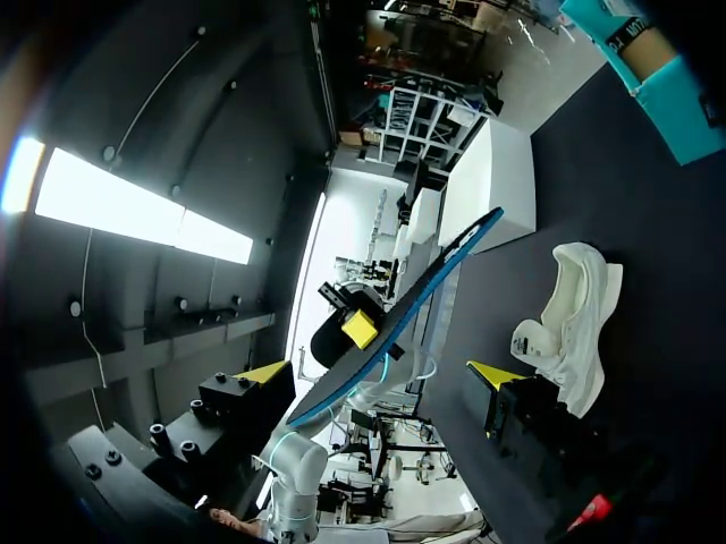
depth at the insole at column 420, row 300:
168 millimetres
depth of the point at column 463, row 112:
2683 millimetres
the point at column 179, row 321 farther than the point at column 577, row 217 by:
1786 millimetres
depth of the sneaker at column 572, row 323:
220 millimetres
sensor-to-point at column 503, row 196 distance:
464 millimetres
the point at column 191, row 326 distance to camera:
2180 millimetres
depth reading for the point at column 508, row 290:
558 millimetres
the point at column 478, row 196 distance from viewpoint:
527 millimetres
